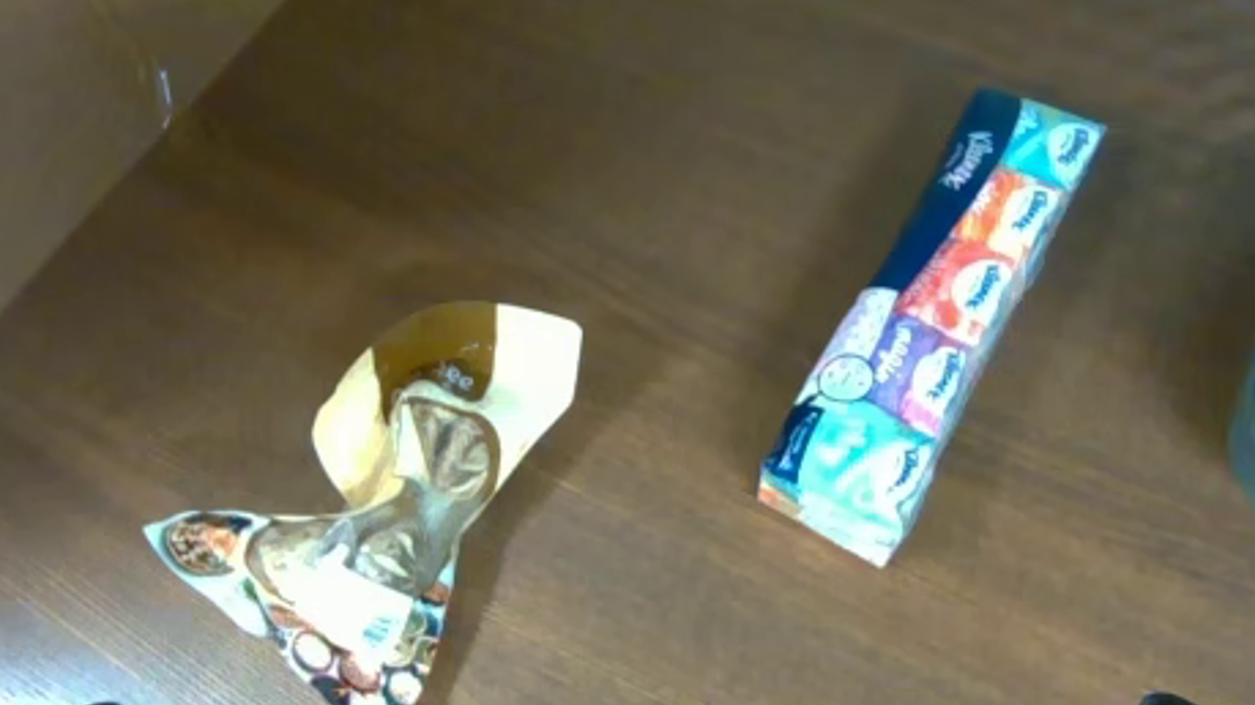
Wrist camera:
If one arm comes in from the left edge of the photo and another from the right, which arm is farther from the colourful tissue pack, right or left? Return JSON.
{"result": "left"}
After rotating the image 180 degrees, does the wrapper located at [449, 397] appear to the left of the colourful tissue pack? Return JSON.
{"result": "no"}
